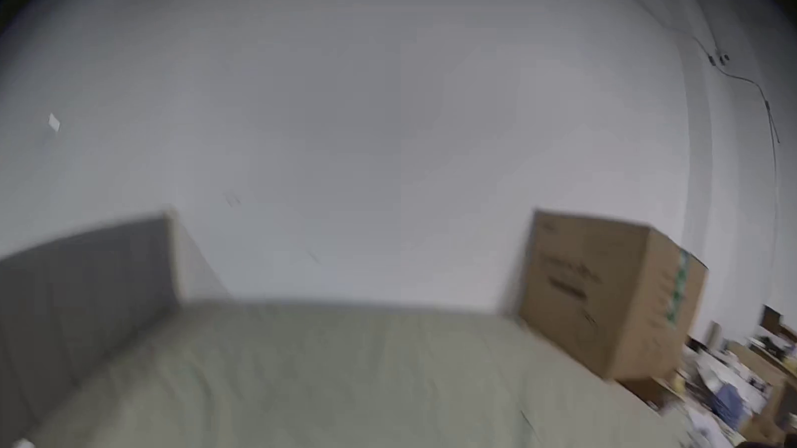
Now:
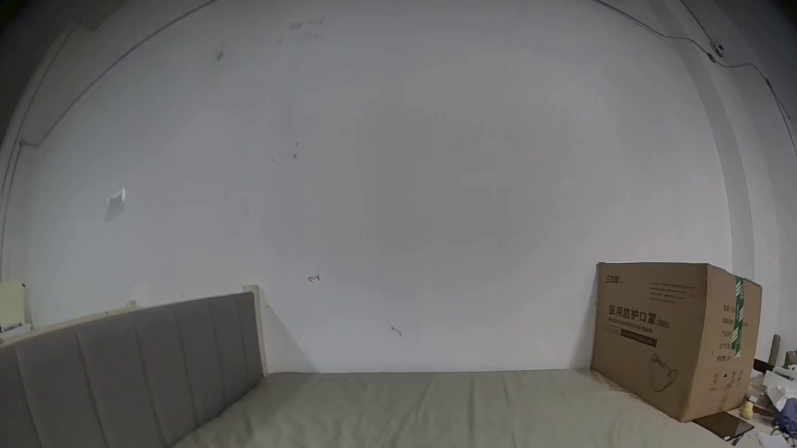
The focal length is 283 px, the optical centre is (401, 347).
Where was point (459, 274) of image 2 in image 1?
[386, 204]
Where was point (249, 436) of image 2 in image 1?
[152, 365]
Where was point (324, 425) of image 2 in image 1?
[226, 354]
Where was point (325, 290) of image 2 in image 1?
[244, 213]
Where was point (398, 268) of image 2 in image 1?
[322, 192]
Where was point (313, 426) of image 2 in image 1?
[215, 355]
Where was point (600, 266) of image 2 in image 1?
[537, 213]
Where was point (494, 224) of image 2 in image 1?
[432, 157]
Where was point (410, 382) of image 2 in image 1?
[324, 312]
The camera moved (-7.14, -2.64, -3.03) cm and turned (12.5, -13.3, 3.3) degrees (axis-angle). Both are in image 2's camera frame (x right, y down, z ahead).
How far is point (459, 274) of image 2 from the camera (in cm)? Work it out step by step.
Match in image 1: (386, 204)
Lens distortion: too large to triangulate
Depth ≈ 108.5 cm
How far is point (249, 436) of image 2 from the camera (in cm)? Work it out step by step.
Match in image 1: (152, 365)
Lens distortion: too large to triangulate
Depth ≈ 63.0 cm
